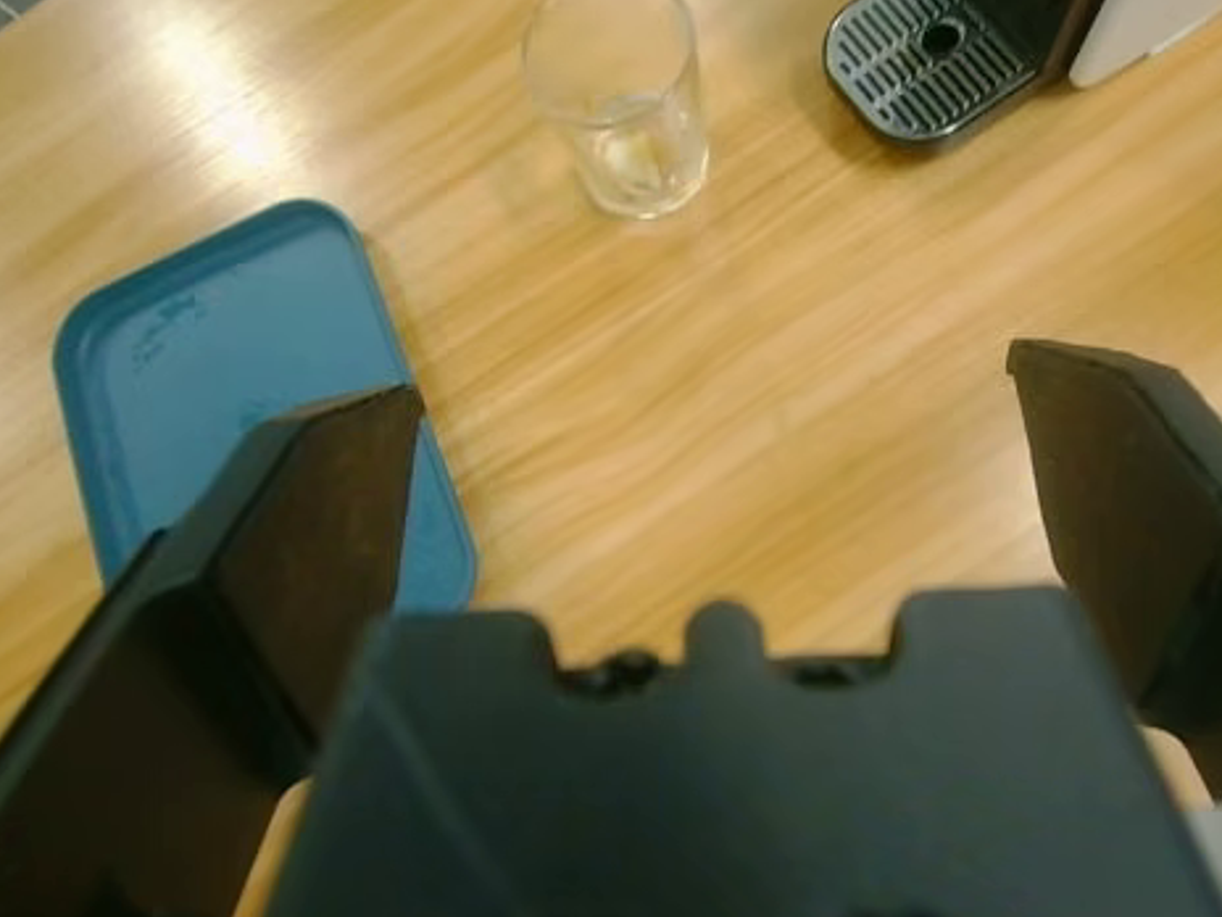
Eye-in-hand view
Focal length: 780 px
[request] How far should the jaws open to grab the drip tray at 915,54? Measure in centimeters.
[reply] Approx. 8.3cm.
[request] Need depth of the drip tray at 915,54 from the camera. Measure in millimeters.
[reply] Approx. 366mm.
